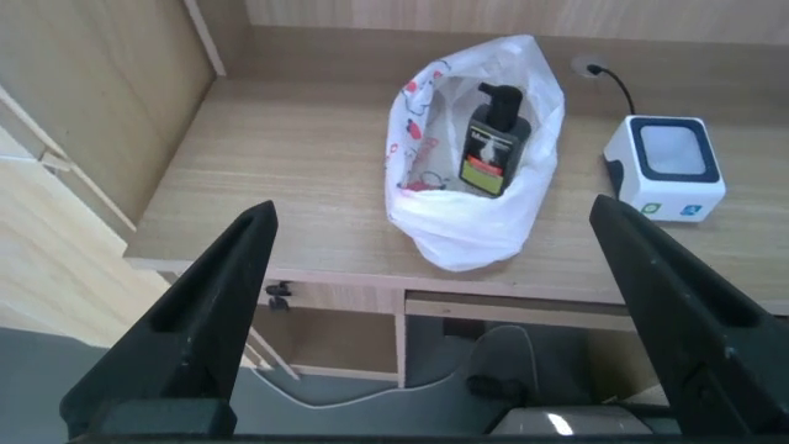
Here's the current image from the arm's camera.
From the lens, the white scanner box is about eighteen inches away.
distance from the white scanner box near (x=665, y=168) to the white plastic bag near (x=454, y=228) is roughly ten inches
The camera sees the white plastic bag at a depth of sixteen inches.
